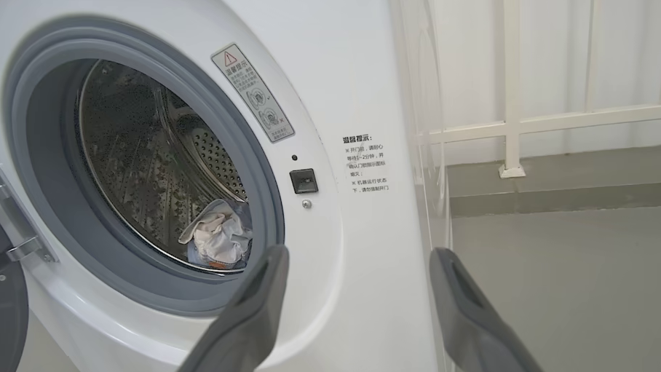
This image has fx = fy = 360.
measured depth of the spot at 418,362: 33.2 cm
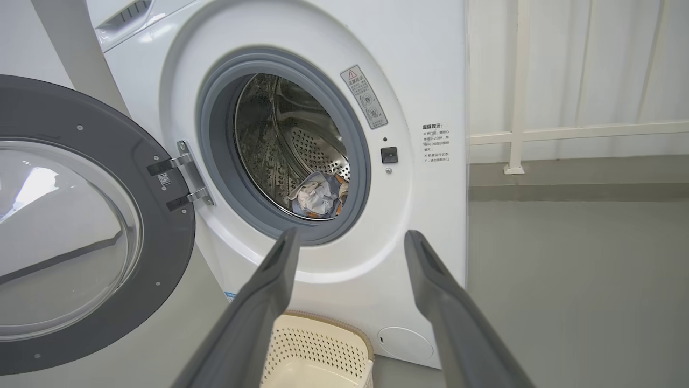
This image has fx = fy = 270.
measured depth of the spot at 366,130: 34.6 cm
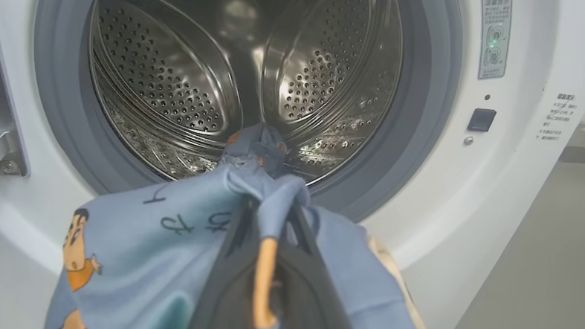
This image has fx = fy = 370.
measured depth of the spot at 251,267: 7.3 cm
